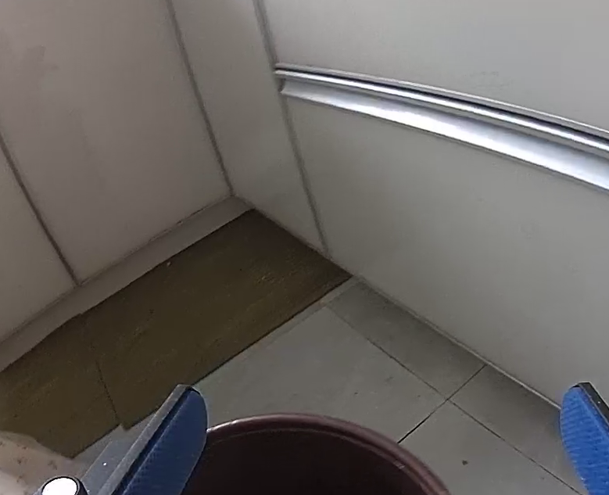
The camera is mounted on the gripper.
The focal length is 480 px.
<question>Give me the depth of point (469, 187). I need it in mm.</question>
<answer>400 millimeters</answer>
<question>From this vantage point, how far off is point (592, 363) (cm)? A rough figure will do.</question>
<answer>36 centimeters</answer>
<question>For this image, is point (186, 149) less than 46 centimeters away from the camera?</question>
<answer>nope</answer>
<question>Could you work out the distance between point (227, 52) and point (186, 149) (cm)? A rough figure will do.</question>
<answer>31 centimeters</answer>
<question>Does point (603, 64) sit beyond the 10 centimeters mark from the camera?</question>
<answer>yep</answer>
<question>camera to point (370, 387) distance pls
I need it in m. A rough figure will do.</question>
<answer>0.66 meters</answer>
